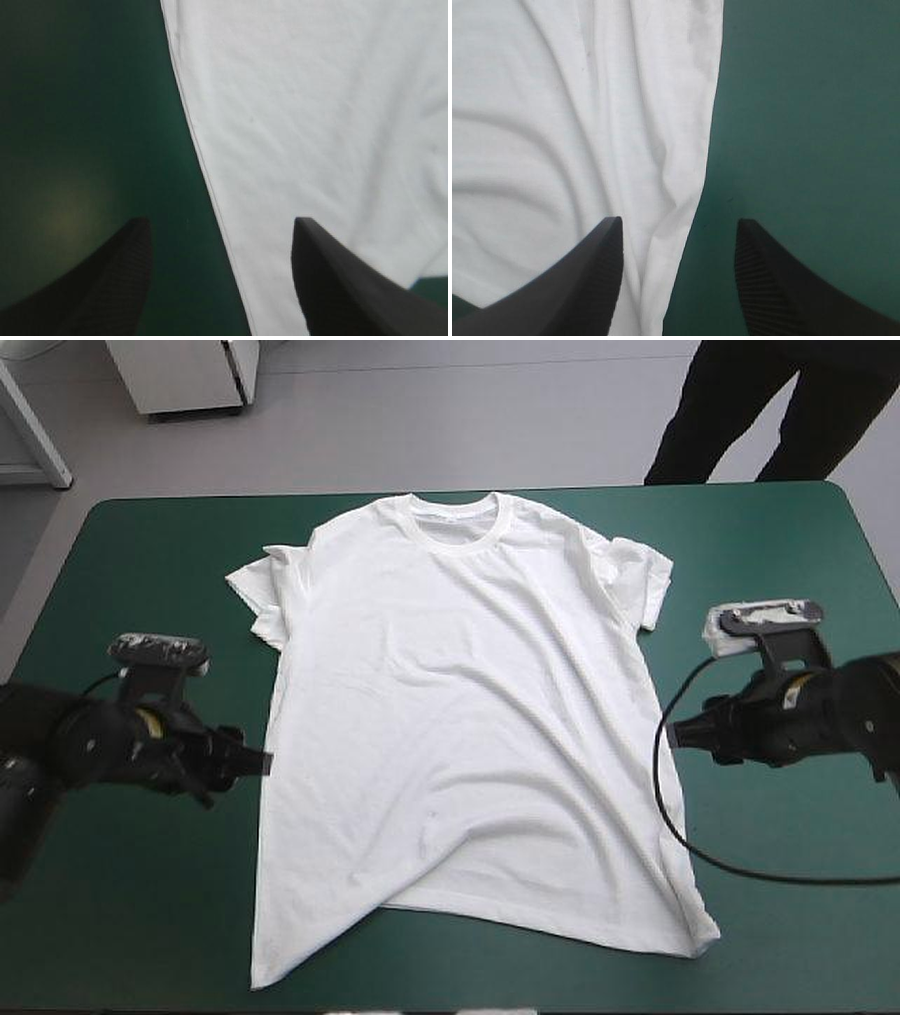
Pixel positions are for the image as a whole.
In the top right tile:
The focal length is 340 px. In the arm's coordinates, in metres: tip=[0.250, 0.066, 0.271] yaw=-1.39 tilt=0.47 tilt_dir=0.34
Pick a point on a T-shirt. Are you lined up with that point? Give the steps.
T-shirt: at (557, 119)
Spot straight below the gripper: (692, 209)
Offset right in the image: about -0.124 m
Offset up in the image: about 0.080 m
Image right, in the arm's axes = (cos(yaw), sin(yaw)) = (cos(-1.39), sin(-1.39)) = (0.180, -0.984)
Image up, in the arm's axes = (-sin(yaw), cos(yaw)) = (0.984, 0.180)
Move = offset right * image right + offset up * image up = -0.124 * (0.180, -0.984) + 0.080 * (0.984, 0.180) = (0.056, 0.136) m
Target = tip + move = (0.250, 0.066) + (0.056, 0.136) = (0.306, 0.202) m
Length of the move = sqrt(0.056^2 + 0.136^2) = 0.147 m
Lined up (within 0.02 m)? 0.147 >= 0.02, so no
